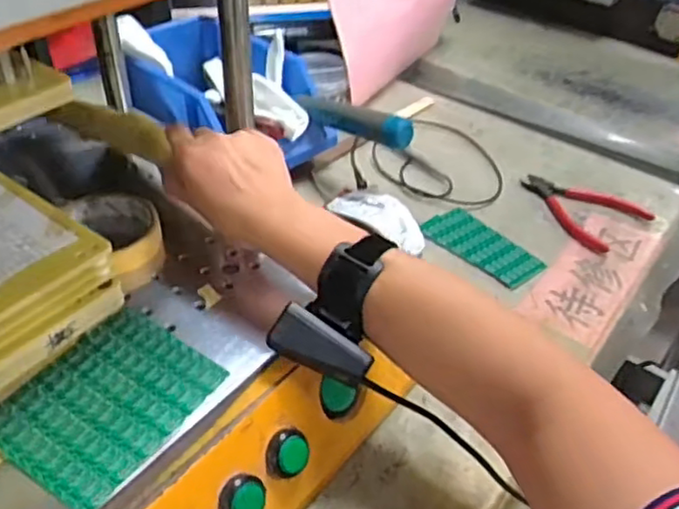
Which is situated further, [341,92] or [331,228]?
[341,92]

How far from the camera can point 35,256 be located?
1.321 feet

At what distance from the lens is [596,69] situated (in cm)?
103.0

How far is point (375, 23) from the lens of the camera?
2.789 ft

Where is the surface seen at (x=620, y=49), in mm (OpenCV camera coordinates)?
(470, -344, 1103)

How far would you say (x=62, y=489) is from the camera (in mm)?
382

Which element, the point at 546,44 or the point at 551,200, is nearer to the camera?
the point at 551,200

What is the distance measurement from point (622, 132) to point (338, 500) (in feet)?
2.137

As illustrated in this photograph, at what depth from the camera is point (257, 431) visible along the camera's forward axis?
17.09 inches

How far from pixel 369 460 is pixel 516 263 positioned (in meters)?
0.288

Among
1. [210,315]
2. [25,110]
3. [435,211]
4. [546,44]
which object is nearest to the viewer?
[25,110]

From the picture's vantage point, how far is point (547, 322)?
0.621 metres

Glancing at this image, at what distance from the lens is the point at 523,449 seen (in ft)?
1.195

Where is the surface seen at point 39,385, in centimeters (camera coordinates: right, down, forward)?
(-19.5, 8.5, 43.0)

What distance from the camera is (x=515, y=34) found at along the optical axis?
3.796ft

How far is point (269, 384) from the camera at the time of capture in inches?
17.59

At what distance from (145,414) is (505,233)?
0.447m

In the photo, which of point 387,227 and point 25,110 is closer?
point 25,110

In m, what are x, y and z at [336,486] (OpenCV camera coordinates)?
(-0.002, 0.171, 0.485)

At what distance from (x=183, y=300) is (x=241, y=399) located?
104mm

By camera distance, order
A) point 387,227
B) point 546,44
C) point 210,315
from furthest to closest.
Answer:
point 546,44 > point 387,227 > point 210,315

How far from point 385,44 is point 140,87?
0.331m

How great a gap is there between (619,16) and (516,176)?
525 millimetres
